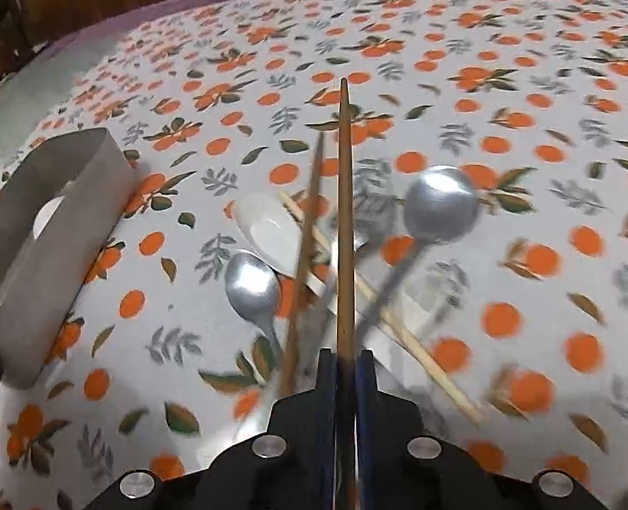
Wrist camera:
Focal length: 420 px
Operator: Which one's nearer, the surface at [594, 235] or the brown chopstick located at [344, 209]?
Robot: the brown chopstick located at [344, 209]
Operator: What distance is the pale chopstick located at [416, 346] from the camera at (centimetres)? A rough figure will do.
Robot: 19 cm
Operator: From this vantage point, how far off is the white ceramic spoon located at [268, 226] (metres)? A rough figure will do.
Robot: 0.26 m
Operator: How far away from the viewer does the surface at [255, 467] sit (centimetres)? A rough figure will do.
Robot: 7 cm
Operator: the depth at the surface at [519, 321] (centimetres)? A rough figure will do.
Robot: 19 cm
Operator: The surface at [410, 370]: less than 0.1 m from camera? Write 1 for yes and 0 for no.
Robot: 0
